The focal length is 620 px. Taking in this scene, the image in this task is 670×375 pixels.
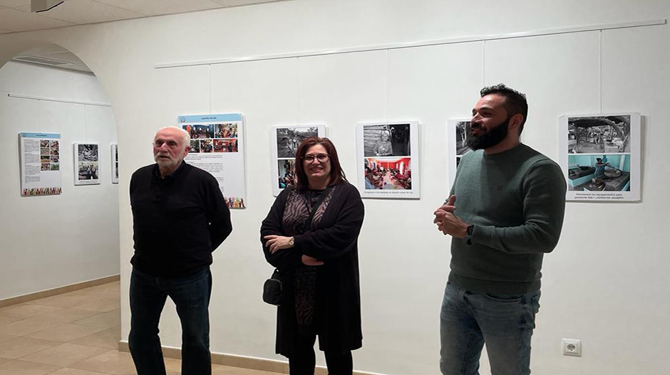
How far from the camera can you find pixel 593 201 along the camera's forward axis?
3668 mm

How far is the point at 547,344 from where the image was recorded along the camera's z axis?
12.5ft

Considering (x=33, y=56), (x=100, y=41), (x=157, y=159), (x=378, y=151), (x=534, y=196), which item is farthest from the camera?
(x=33, y=56)

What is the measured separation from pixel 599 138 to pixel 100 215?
612cm

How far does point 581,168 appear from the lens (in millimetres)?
3658

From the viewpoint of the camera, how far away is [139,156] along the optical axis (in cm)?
491

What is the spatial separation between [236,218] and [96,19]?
1.96 metres

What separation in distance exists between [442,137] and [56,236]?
16.9ft

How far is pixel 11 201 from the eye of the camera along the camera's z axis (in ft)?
22.1

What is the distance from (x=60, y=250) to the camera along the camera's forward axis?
23.8 feet

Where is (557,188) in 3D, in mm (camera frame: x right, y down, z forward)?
(839, 3, 2338)

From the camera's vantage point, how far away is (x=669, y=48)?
3482 mm

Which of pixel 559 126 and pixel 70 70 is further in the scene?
pixel 70 70

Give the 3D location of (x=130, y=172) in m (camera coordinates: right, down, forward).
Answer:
(-1.64, -0.12, 4.96)

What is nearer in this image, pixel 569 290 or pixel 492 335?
pixel 492 335

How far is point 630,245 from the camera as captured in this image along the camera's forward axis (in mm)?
3621

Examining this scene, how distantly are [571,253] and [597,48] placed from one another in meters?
1.23

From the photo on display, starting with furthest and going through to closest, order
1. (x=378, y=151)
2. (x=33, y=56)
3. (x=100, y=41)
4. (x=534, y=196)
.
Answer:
(x=33, y=56) → (x=100, y=41) → (x=378, y=151) → (x=534, y=196)

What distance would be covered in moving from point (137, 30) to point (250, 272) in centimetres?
210

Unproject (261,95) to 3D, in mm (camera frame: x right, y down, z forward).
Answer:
(-531, -669, 4500)

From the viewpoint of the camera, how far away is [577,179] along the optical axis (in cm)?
368

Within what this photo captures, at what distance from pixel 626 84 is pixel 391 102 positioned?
141 cm

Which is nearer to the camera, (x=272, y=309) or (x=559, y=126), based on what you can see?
(x=559, y=126)
